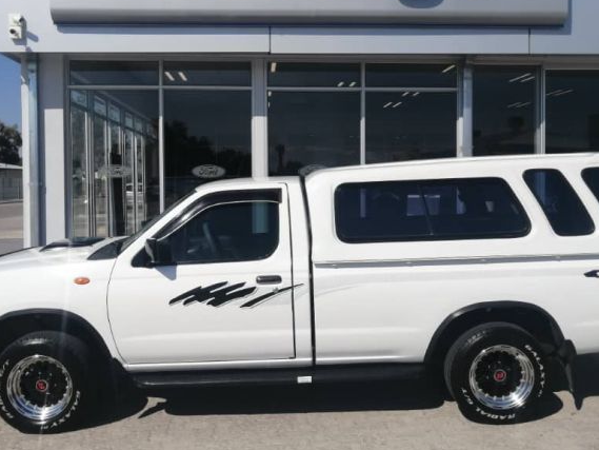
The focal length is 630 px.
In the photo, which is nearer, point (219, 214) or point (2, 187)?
point (219, 214)

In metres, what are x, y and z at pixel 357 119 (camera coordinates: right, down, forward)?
(0.93, -1.69, 9.98)

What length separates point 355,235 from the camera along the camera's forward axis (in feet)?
15.7

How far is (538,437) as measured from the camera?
15.0 ft

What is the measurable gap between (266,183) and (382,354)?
159cm

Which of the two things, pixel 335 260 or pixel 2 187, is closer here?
pixel 335 260

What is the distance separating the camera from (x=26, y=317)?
4.69 m

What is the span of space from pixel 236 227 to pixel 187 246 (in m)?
0.40

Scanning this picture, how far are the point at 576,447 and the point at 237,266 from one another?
106 inches

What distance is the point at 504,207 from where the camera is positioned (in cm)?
489

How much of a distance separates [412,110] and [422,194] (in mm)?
5448

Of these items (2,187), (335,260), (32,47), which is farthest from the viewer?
(2,187)

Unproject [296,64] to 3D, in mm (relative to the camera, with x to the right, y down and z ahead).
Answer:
(-49, -2513, 9732)

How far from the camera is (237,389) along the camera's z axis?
18.5 ft

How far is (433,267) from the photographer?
4.71 metres

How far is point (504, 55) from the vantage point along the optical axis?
30.7 ft

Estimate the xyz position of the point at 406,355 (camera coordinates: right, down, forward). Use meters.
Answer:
(0.81, 0.99, 4.79)

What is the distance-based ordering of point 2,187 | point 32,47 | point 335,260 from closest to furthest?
point 335,260
point 32,47
point 2,187

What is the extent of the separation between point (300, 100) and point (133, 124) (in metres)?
2.73

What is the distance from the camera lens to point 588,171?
498cm

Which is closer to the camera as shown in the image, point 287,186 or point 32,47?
point 287,186

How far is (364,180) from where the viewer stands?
4877 mm

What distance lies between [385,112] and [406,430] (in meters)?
6.30
